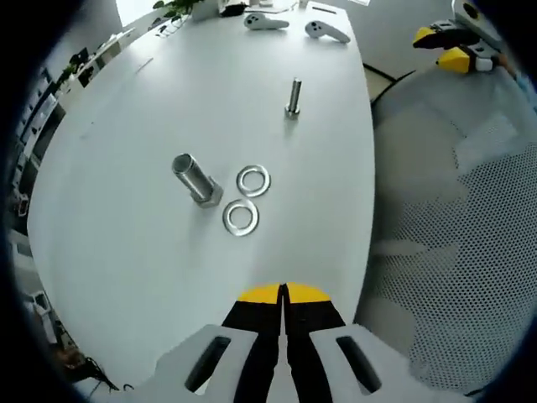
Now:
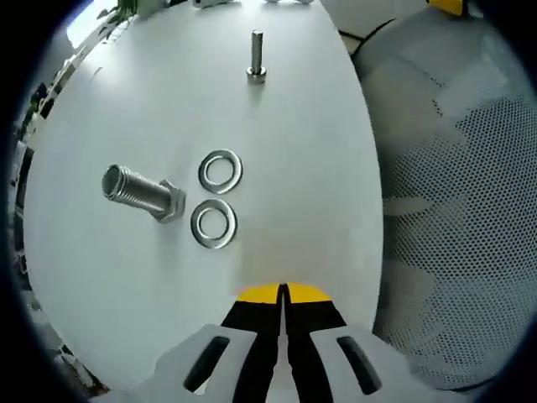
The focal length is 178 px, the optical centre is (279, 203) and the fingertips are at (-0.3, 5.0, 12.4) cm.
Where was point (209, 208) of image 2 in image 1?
[239, 205]
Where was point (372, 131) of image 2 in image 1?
[376, 175]
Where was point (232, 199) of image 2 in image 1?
[258, 203]
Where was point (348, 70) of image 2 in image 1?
[366, 118]
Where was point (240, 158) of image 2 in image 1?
[269, 174]
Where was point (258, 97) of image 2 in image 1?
[290, 130]
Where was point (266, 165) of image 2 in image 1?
[288, 185]
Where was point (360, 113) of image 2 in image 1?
[367, 158]
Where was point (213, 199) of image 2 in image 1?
[244, 199]
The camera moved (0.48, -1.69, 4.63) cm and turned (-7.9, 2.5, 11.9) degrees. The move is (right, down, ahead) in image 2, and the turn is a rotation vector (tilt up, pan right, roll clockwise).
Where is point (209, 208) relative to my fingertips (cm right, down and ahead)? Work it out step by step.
Same point in image 1: (239, 205)
Lens distortion: too large to triangulate
Depth ≈ 12.8 cm
Right of the camera ≈ -5.3 cm
Down from the camera ≈ 0.4 cm
From the fingertips = (right, down, depth) - fingertips = (-5.3, 0.4, 12.8) - (-0.3, 5.0, 12.4) = (-5.0, -4.6, 0.4) cm
Between the fingers? no
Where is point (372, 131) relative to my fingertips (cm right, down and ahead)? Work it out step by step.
Same point in image 1: (376, 175)
Lens distortion: too large to triangulate
Depth ≈ 17.0 cm
Right of the camera ≈ 10.7 cm
Down from the camera ≈ -8.2 cm
From the fingertips = (right, down, depth) - fingertips = (10.7, -8.2, 17.0) - (-0.3, 5.0, 12.4) = (11.0, -13.2, 4.6) cm
Between the fingers? no
